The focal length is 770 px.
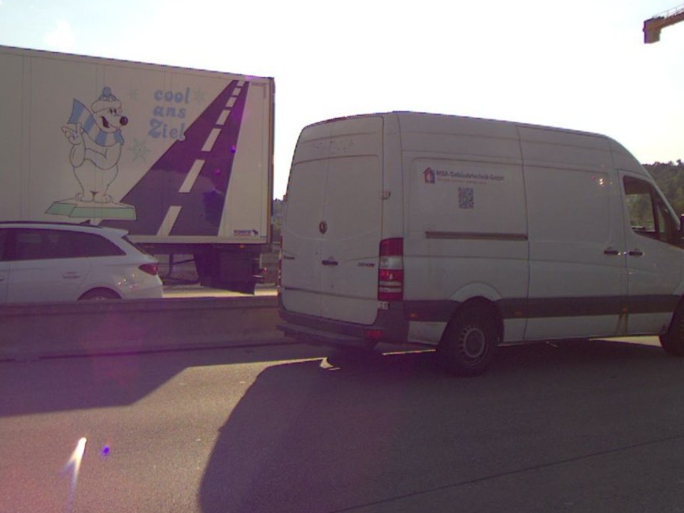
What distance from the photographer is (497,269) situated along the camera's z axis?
8.45m

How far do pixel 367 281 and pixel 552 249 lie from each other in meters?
2.54

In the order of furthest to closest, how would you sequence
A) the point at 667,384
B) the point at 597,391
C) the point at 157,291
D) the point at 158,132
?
the point at 158,132, the point at 157,291, the point at 667,384, the point at 597,391

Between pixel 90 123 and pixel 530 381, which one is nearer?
pixel 530 381

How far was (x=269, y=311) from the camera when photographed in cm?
786

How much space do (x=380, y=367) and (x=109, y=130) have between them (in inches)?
249

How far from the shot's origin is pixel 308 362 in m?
8.20

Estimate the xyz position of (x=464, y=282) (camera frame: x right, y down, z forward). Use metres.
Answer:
(1.19, 0.25, 8.17)

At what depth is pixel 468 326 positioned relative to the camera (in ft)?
27.2

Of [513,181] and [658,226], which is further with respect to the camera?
[658,226]

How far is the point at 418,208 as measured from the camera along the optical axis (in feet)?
25.6

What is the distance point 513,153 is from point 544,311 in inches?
65.3

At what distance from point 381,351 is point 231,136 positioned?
5.77m

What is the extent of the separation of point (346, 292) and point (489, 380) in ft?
5.30

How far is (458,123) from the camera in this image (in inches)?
326

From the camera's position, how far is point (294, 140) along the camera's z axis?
7.59 metres

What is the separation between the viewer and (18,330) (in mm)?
7695

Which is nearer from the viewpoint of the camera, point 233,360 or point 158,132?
point 233,360

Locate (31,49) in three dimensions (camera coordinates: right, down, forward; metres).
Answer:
(-4.71, -3.05, 11.11)

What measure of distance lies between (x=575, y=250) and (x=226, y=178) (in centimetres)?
631

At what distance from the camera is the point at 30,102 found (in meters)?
11.2

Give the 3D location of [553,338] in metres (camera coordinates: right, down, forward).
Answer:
(2.68, 1.02, 10.87)

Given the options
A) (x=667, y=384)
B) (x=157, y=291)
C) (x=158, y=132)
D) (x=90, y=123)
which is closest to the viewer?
(x=667, y=384)
